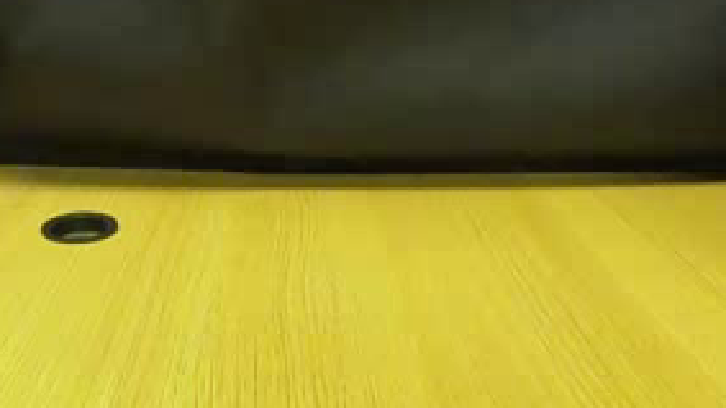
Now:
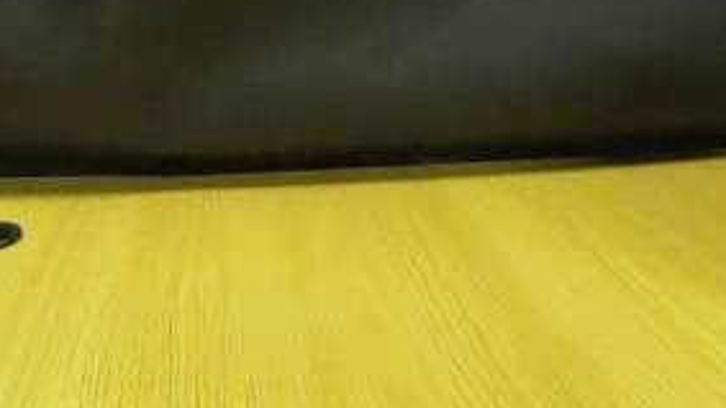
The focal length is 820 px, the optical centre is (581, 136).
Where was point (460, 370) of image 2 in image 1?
[576, 379]
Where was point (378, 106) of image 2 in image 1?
[481, 114]
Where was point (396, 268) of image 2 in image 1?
[503, 275]
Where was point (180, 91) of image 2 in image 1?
[285, 91]
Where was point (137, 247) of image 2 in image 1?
[238, 245]
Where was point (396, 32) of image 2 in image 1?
[504, 41]
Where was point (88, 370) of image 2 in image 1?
[199, 368]
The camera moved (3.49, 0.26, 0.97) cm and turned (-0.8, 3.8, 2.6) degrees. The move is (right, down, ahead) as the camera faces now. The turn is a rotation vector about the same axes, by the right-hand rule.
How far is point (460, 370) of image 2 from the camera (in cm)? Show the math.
In image 1: (576, 379)
Lens distortion: too large to triangulate
Depth by eye ≈ 36.3 cm
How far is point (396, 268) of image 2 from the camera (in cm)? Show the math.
In image 1: (503, 275)
Lens distortion: too large to triangulate
Depth by eye ≈ 46.9 cm
